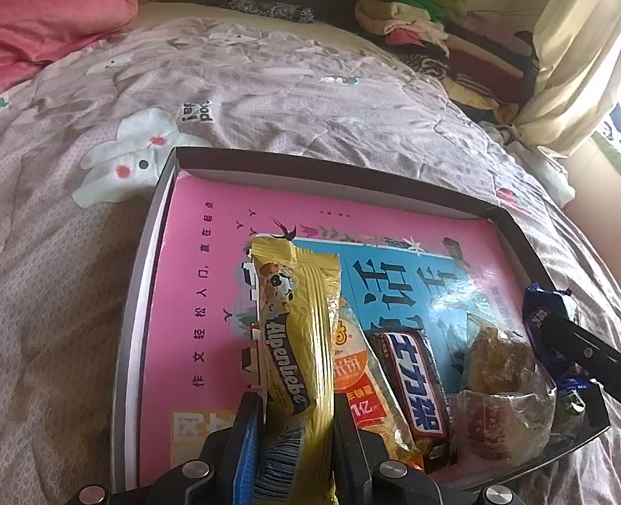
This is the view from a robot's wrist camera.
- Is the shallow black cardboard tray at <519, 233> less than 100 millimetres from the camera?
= no
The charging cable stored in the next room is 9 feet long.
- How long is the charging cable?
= The charging cable is 9 feet long.
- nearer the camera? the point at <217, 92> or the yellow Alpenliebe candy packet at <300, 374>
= yellow Alpenliebe candy packet at <300, 374>
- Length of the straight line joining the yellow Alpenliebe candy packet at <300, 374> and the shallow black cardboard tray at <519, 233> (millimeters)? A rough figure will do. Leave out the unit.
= 281
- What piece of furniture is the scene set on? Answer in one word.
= Bed
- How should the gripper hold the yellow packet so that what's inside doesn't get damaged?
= Gently, without squeezing hard
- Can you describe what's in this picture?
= A gripper is holding a yellow Alpenliebe packet over a shallow box with a pink and blue base and several other wrapped snacks, on a patterned bedspread.
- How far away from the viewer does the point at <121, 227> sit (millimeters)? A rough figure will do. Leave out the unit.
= 193
